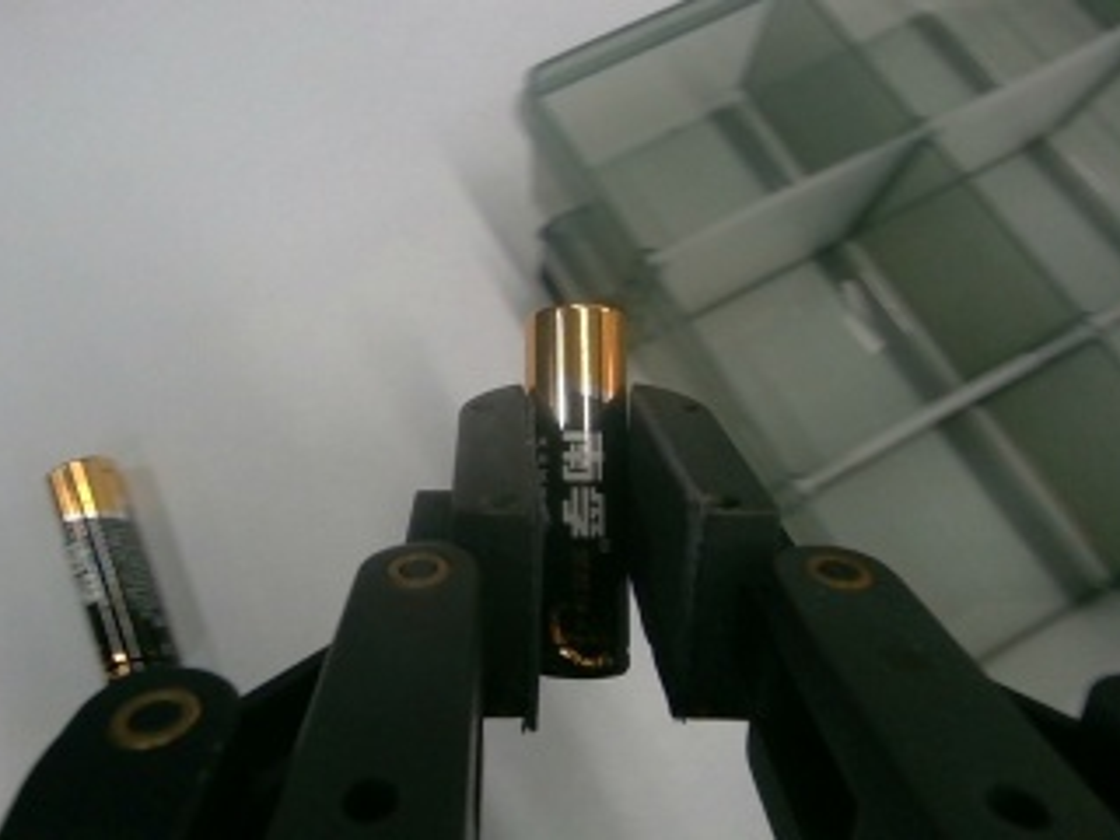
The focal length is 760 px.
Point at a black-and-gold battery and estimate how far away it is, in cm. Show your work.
Location: (103, 551)
Opposite edges: (74, 577), (144, 556)
Size in pixels = √((144 - 74)² + (577 - 556)²) = 73 px
Actual size ≈ 1.4 cm
Depth = focal length × actual size / size in pixels = 760 × 1.4 / 73 = 14.6 cm
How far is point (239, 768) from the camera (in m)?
0.06
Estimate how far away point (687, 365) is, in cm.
14.1
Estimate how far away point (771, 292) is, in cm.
18.1
